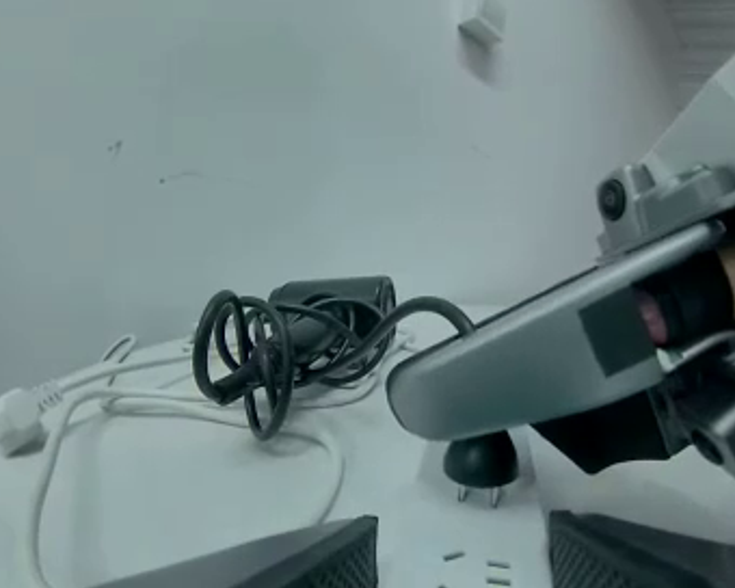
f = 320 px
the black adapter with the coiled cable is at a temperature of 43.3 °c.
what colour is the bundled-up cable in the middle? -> the bundled-up cable is black.
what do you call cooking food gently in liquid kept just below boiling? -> simmering
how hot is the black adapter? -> the black adapter is at 43.3 °c.
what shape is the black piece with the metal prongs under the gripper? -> rounded, like a dome
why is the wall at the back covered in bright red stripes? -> it isn't striped, it's a plain pale wall with a few small marks on it.
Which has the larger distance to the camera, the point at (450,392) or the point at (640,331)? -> the point at (450,392)
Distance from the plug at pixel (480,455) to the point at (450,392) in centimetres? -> around 2.9 cm
